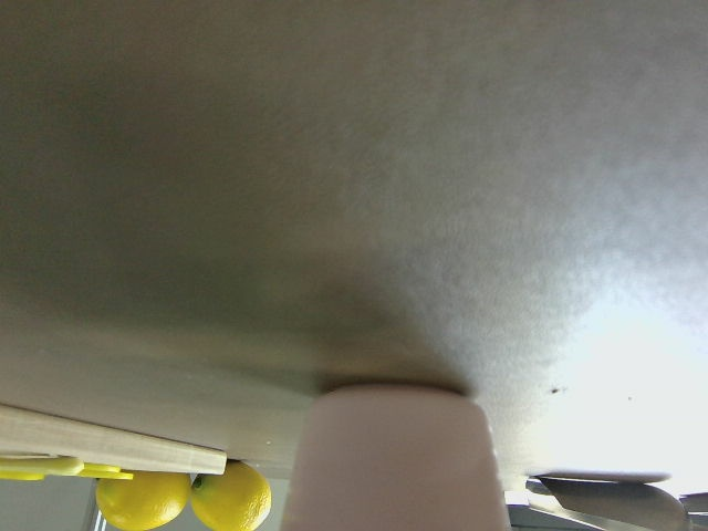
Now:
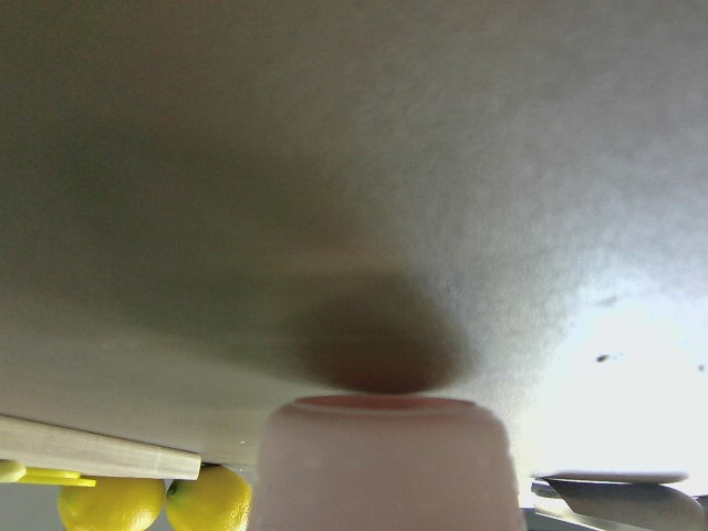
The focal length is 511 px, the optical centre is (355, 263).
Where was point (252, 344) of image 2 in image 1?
[298, 378]
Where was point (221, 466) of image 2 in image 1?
[241, 462]
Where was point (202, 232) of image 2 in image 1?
[285, 325]
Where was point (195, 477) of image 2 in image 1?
[221, 472]
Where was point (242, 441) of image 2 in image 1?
[267, 442]
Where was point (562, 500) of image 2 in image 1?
[553, 497]
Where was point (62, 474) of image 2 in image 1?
[107, 468]
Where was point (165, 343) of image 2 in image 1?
[234, 376]
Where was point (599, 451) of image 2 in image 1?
[578, 454]
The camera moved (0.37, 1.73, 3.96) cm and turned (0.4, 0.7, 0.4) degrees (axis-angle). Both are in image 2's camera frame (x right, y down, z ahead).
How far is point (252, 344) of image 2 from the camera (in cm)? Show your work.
In image 1: (298, 378)
Lens distortion: small
Corrected for the turn = (298, 378) rotated by (-0.4, -0.7, -0.4) degrees = (292, 382)
Shift in x = 292 - 252 = 40 px
Pixels from centre = 292 - 355 = -63 px
Depth = (focal length × move right - pixels from centre × move ahead) / shift = (511 × 0.37 - (-63) × 3.96) / 40 = (189.07 - (-249.48)) / 40 = 438.55 / 40 = 11.0 cm
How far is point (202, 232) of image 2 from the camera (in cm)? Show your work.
In image 1: (285, 325)
Lens distortion: small
Corrected for the turn = (285, 325) rotated by (-0.4, -0.7, -0.4) degrees = (279, 329)
Shift in y = 329 - 232 = 97 px
Pixels from centre = 329 - 263 = 66 px
Depth = (focal length × move down - pixels from centre × move ahead) / shift = (511 × 1.73 - 66 × 3.96) / 97 = (884.03 - 261.36) / 97 = 622.67 / 97 = 6.4 cm
